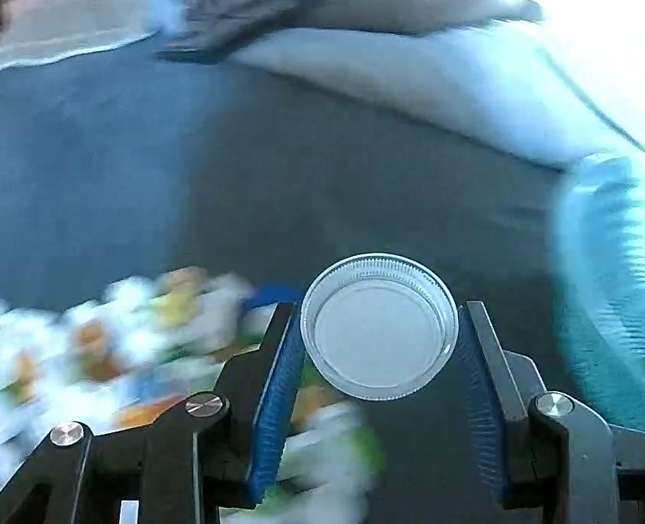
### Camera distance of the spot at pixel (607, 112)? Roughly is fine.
22 inches.

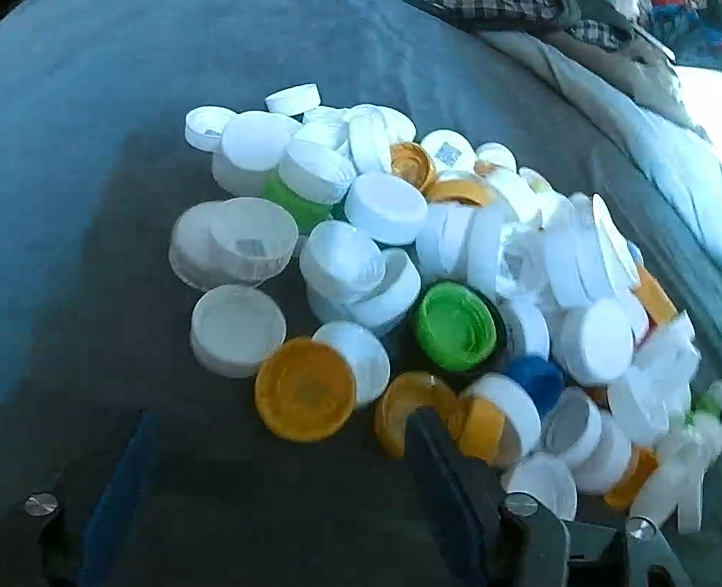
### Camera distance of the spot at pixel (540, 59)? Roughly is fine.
24 inches.

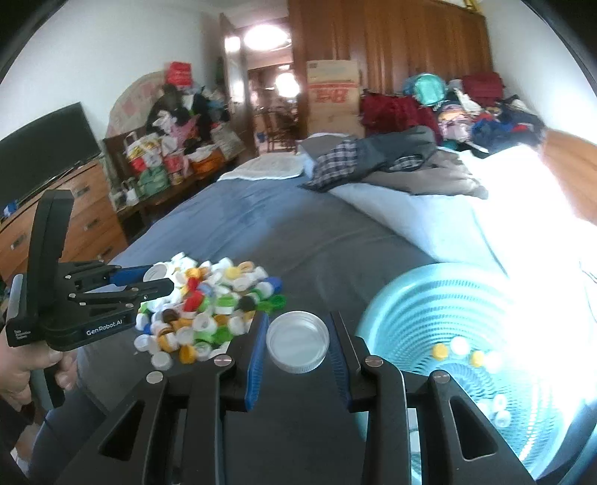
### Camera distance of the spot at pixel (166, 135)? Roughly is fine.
53 inches.

